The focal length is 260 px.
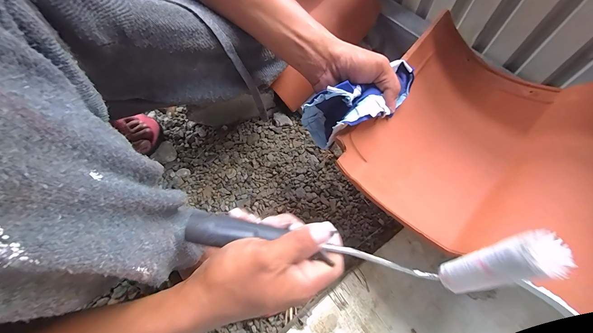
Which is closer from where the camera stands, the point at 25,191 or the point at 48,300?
the point at 25,191

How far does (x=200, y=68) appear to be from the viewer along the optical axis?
359mm

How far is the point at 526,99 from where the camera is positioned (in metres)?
0.380

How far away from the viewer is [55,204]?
10.9cm

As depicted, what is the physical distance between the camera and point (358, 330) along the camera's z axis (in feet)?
1.226

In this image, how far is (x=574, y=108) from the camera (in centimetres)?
34.4

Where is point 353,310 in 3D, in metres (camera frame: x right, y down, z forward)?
(0.085, 0.215, 0.385)

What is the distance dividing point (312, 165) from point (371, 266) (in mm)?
211

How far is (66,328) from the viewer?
0.545 feet

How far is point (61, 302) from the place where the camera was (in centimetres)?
14.2

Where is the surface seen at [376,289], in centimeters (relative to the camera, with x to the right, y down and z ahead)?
(12.2, 18.9, 39.6)

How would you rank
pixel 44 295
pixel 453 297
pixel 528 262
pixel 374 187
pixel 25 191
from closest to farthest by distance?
pixel 25 191 → pixel 44 295 → pixel 528 262 → pixel 374 187 → pixel 453 297

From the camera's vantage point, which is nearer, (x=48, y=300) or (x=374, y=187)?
(x=48, y=300)

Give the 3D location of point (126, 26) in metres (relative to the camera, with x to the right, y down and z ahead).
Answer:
(-0.167, -0.138, 0.253)

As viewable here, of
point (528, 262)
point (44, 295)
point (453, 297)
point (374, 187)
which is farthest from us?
point (453, 297)

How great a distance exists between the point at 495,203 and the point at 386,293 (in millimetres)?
202

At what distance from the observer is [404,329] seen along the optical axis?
1.222 ft

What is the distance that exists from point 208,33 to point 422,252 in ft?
1.447

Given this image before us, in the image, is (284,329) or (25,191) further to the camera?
(284,329)

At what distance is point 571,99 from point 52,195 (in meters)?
0.544

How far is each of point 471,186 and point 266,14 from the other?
32.8 centimetres

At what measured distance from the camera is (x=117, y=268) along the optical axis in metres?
0.142

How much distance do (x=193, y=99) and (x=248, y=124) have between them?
7.19 inches
